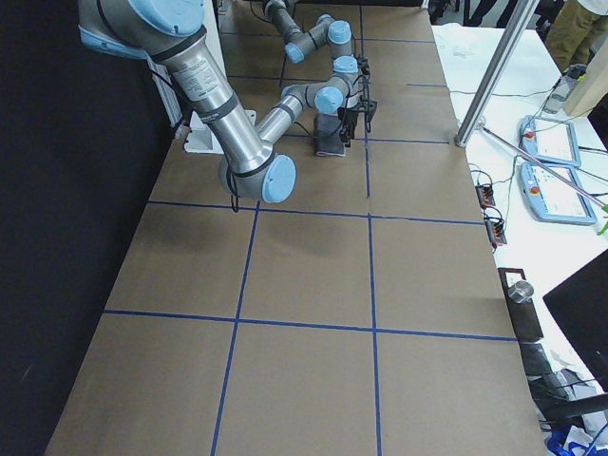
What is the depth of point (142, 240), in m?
1.181
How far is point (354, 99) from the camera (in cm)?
116.9
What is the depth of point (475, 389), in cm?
91.8
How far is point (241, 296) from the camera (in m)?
1.065
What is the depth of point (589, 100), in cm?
163.4
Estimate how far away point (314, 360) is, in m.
0.958
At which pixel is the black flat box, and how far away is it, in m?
(523, 317), 1.066 m
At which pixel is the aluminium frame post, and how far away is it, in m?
(500, 62), 1.130 m
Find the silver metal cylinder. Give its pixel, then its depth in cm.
(521, 292), 109.3 cm
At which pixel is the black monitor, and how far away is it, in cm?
(579, 303), 87.9 cm
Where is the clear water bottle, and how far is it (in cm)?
(556, 104), 162.8 cm
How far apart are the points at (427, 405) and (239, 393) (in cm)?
48.2
